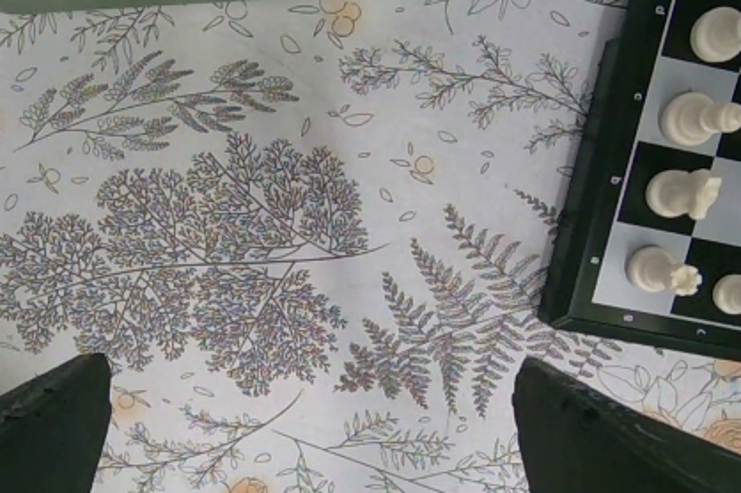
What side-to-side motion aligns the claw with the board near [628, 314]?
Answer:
12.6 centimeters right
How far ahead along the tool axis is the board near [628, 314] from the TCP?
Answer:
8.7 centimeters
